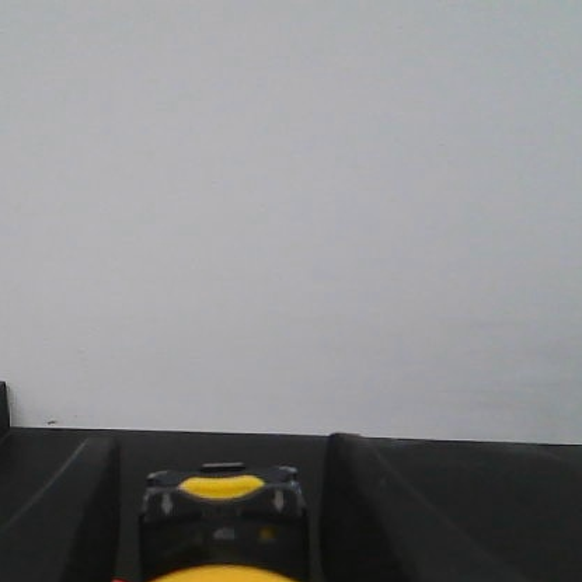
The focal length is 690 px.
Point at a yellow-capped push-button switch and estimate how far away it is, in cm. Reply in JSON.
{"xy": [205, 487], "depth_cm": 10.8}
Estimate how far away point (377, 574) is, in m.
0.087
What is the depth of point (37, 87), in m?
0.817
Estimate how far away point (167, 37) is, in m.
0.792
